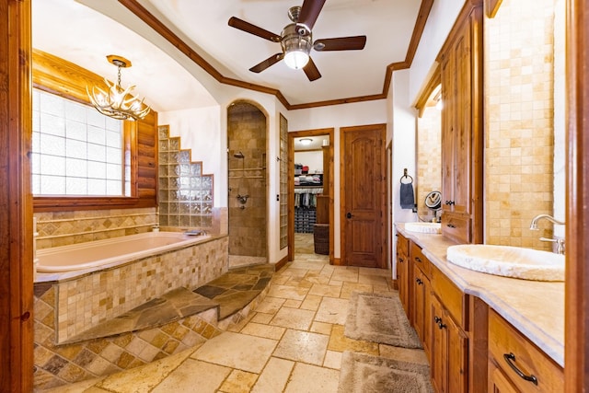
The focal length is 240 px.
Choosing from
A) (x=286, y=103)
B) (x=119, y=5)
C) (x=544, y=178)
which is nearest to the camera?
(x=544, y=178)

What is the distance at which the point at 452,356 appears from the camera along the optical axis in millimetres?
1077

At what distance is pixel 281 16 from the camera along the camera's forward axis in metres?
2.23

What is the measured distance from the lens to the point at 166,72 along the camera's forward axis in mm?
2770

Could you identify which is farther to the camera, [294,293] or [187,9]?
[294,293]

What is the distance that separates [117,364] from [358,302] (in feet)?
7.23

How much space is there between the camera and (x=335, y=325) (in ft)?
7.35

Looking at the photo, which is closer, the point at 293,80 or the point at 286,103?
the point at 293,80

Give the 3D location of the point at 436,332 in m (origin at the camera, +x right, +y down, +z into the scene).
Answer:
(0.79, 0.76, 1.33)

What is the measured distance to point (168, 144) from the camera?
3.68 m

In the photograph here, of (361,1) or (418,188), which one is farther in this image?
(418,188)

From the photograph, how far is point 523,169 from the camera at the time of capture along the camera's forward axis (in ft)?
4.27

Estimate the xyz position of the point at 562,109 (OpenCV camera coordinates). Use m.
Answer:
(1.35, -0.44, 1.21)

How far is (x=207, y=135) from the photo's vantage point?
347 centimetres

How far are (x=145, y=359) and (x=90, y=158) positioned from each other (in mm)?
2533

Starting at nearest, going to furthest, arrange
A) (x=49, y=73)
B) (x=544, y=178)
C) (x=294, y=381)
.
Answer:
(x=544, y=178) < (x=294, y=381) < (x=49, y=73)

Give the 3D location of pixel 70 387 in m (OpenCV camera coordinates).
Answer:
(-1.44, 1.22, 1.54)

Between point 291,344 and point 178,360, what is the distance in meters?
0.86

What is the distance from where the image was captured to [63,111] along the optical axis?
2.71 m

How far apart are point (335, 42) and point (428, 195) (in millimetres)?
1924

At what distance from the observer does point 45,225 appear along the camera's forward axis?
247 cm

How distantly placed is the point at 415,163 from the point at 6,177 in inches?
138

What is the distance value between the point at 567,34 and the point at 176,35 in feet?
9.90
